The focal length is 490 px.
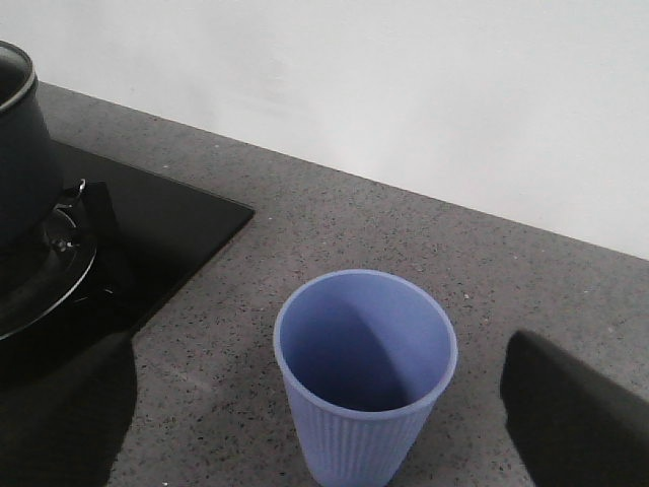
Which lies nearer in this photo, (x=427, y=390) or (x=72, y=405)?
(x=72, y=405)

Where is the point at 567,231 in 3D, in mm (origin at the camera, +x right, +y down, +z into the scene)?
(216, -1, 452)

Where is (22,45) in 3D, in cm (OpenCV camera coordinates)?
(-38.8, -23.8, 63.4)

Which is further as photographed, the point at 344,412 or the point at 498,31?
the point at 498,31

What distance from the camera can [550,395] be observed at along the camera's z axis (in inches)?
3.47

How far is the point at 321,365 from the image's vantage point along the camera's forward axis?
283 millimetres

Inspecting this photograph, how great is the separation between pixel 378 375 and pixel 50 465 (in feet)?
0.77

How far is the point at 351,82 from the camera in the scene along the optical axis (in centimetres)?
46.0

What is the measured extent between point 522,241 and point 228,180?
0.947 feet

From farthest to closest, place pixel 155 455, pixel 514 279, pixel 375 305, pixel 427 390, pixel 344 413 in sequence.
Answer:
pixel 514 279, pixel 155 455, pixel 375 305, pixel 427 390, pixel 344 413

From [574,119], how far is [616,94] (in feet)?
0.11

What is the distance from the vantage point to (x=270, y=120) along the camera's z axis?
52.9 cm

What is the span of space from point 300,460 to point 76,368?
0.24 metres

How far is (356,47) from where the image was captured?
43.9 cm

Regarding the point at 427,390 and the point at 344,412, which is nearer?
the point at 344,412

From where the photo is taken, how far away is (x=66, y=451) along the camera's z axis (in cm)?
7.5

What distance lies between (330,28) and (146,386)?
0.33 meters

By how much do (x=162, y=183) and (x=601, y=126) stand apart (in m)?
0.39

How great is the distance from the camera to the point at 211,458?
0.29 metres

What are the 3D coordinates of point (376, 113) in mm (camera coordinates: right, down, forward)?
(45, -112, 466)

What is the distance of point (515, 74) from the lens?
0.39m

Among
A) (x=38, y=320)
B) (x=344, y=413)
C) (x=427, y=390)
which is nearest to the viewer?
(x=344, y=413)

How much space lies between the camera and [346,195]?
492 millimetres
